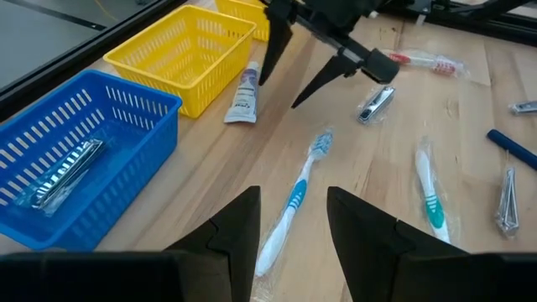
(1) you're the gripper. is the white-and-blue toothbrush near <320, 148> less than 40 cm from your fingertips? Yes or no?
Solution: Yes.
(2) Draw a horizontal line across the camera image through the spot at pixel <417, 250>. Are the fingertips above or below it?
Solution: Above.
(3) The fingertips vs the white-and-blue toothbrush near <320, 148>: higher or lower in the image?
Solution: Lower.
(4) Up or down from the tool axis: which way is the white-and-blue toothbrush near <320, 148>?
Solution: Down.
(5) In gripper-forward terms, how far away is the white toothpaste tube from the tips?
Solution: 21 cm.
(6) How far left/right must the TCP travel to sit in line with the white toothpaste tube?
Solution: Left by 4 cm.
